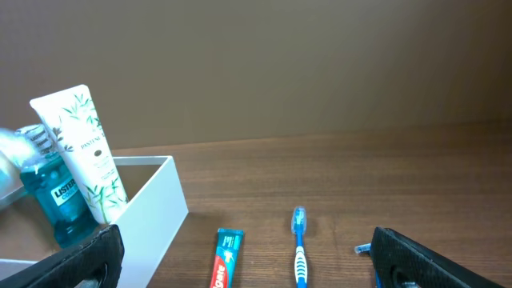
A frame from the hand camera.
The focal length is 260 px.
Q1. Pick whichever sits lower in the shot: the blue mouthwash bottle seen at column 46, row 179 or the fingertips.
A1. the fingertips

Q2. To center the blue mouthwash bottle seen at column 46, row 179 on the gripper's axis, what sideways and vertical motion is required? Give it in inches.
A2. left: 10.1 in, down: 4.0 in

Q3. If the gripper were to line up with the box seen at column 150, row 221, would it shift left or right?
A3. left

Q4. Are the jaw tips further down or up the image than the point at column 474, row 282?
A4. up

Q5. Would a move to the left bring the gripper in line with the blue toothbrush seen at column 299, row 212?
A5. nope

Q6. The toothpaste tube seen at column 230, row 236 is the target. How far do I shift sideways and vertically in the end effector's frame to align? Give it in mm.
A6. left: 32 mm, down: 178 mm

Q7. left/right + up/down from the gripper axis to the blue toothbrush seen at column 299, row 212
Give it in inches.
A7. right: 2.3 in, down: 6.1 in

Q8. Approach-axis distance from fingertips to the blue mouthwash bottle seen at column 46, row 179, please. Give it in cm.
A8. 19.5 cm

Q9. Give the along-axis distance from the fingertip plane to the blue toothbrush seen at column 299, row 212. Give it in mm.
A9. 204 mm

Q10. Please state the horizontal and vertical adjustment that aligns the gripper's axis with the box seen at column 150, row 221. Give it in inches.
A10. left: 4.8 in, down: 5.4 in

